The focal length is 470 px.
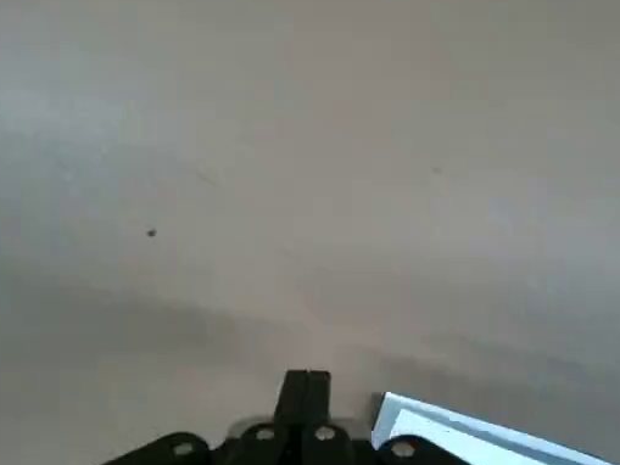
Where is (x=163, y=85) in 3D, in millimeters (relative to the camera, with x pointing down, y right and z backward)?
(-69, -69, -227)

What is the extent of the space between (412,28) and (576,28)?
0.082 metres

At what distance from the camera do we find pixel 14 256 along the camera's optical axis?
23.0cm

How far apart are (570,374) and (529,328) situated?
33mm

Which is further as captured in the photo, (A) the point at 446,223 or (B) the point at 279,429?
(A) the point at 446,223

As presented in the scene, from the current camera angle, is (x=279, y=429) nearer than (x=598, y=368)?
Yes

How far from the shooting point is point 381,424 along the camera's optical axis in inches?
9.07

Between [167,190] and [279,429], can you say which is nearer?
[279,429]

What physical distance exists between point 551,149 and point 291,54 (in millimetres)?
136

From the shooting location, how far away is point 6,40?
22.6 centimetres

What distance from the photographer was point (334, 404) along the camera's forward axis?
0.234 meters

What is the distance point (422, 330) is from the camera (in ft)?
0.763

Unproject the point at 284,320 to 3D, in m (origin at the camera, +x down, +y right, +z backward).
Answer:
(0.043, -0.012, -0.232)

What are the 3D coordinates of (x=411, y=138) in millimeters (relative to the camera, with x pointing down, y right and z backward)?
(-46, 49, -229)

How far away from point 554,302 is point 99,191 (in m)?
0.231

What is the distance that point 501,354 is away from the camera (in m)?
0.233

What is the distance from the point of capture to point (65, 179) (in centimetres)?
22.9

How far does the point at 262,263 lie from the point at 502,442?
149 mm

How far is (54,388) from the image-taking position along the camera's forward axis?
0.761 ft

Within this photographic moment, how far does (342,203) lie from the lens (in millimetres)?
230

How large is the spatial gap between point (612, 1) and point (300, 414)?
0.245 metres
